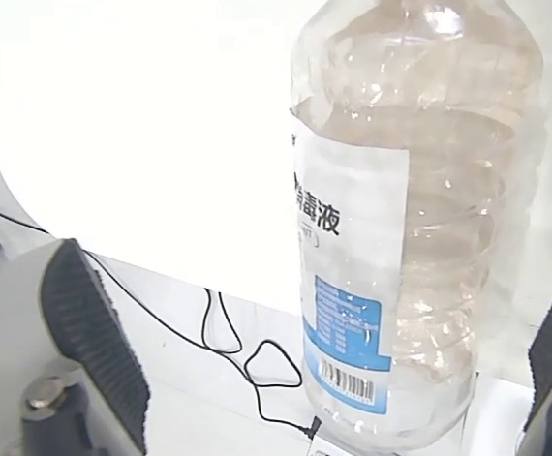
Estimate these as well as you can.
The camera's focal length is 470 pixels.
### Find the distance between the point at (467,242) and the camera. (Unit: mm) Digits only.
116

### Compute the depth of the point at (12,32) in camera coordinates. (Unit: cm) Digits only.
24.6

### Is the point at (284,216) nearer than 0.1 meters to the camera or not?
no

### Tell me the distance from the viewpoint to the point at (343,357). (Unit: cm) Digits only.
13.4

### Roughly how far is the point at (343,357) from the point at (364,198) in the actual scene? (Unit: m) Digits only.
0.051

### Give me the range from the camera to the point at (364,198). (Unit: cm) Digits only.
11.0

